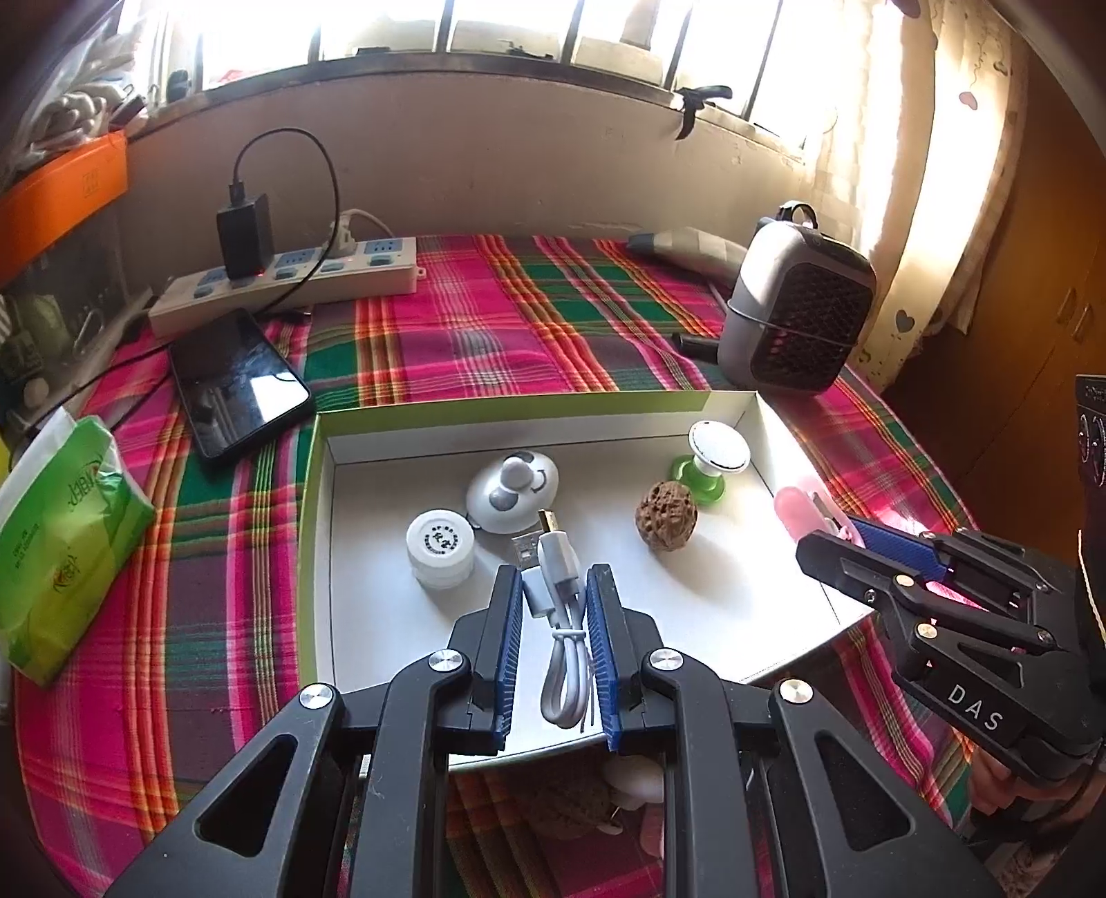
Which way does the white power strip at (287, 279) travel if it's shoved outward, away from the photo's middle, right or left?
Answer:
left
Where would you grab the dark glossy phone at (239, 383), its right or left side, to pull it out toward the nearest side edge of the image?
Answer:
left
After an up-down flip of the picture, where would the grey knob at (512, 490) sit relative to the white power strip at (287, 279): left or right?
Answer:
right
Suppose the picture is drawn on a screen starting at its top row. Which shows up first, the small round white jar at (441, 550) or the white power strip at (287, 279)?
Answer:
the white power strip
